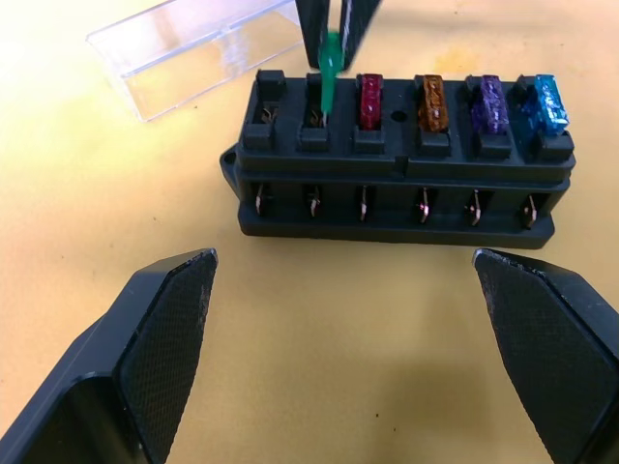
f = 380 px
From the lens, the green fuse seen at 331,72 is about 11.5 centimetres away.
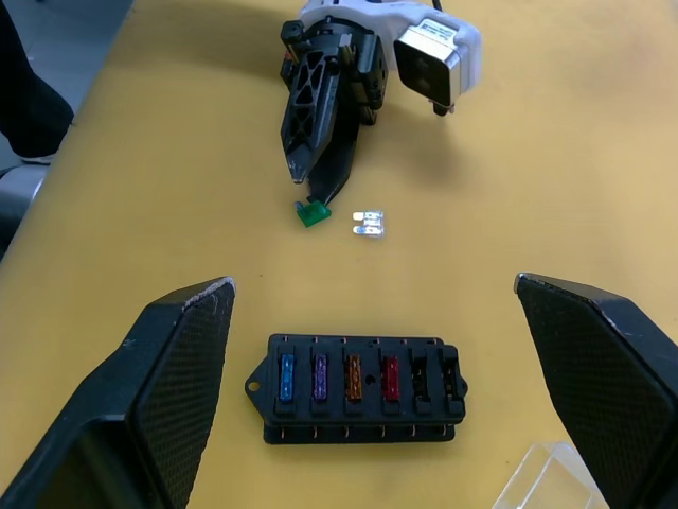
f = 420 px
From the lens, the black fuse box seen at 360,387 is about 18.6 centimetres away.
